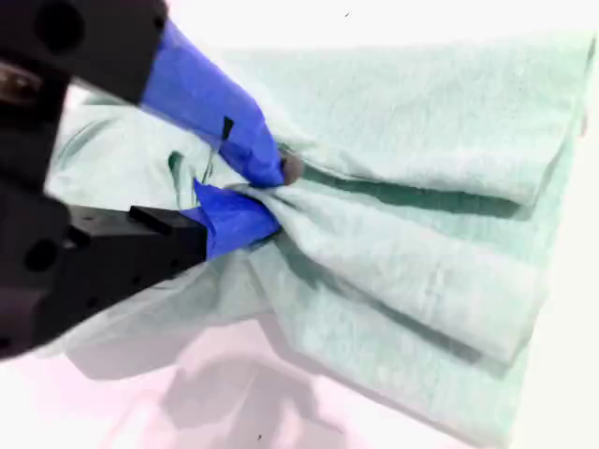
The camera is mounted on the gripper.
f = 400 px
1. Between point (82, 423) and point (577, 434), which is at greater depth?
Point (82, 423)
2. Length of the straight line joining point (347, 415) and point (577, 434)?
About 70 millimeters
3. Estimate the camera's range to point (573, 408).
About 119 millimeters
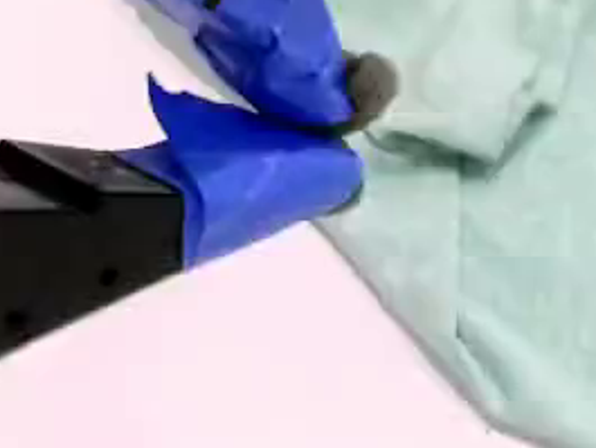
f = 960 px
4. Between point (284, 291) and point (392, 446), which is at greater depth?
Point (284, 291)
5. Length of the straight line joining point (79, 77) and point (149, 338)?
About 102 millimeters
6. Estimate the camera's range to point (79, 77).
About 296 millimeters
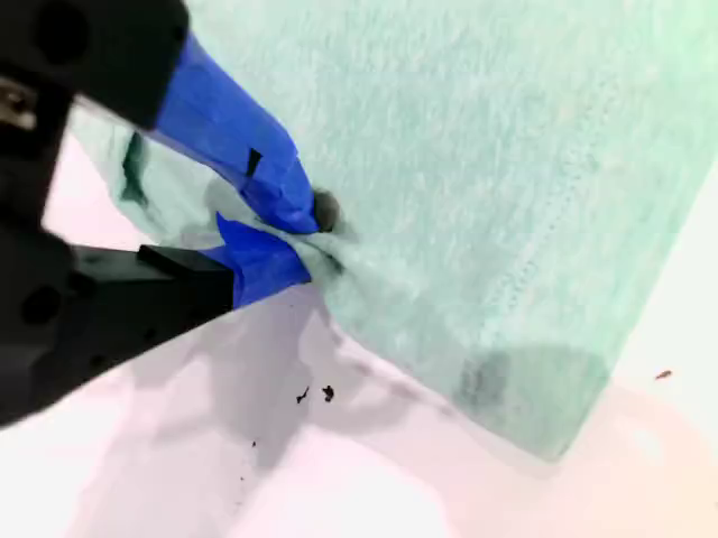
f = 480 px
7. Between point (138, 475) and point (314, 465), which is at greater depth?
Point (138, 475)
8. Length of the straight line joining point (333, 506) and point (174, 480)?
About 54 millimeters
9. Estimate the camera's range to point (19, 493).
About 171 millimeters
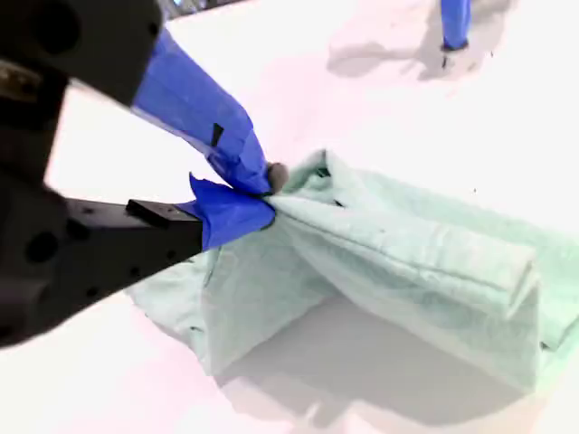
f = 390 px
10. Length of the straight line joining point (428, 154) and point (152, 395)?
About 245 millimeters
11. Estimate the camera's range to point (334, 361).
About 212 millimeters
